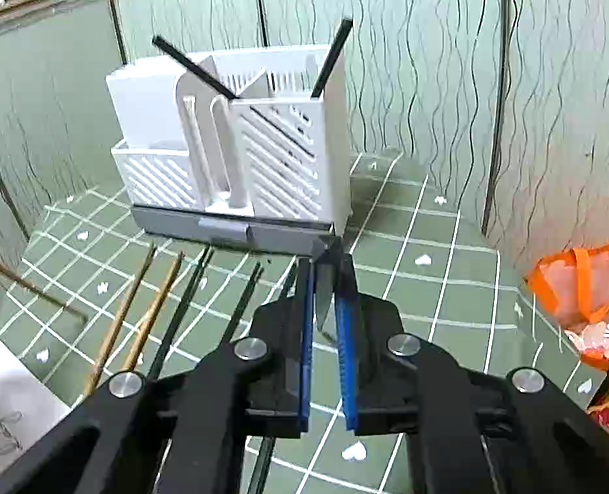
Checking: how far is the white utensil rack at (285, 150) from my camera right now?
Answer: 0.332 metres
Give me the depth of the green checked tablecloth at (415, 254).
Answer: 0.387 metres
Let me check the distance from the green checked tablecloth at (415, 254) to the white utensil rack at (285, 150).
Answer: 0.164 metres
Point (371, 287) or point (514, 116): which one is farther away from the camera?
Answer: point (514, 116)
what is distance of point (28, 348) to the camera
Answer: 0.329 metres
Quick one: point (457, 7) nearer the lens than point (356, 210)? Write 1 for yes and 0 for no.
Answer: 0
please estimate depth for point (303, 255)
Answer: 0.396 metres
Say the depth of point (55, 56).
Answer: 0.722 metres
